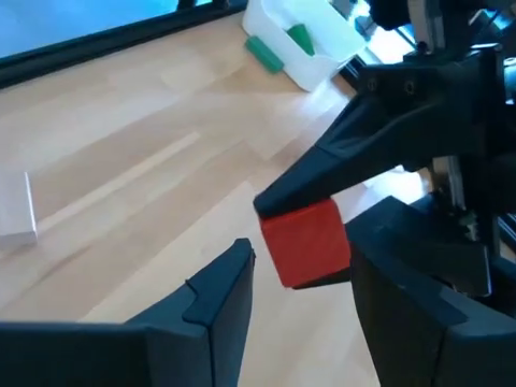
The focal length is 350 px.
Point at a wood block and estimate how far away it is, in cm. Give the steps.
Position in the image: (13, 224)
Edge pixels: (7, 170), (16, 247)
Apparent span = √((16 − 7)² + (247 − 170)²) = 78 px
Actual span ≈ 6.9 cm
Depth = focal length × actual span / apparent span = 350 × 6.9 / 78 = 31.0 cm
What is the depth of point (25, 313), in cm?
28.7
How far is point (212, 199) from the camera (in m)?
0.428
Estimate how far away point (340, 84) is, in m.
0.704
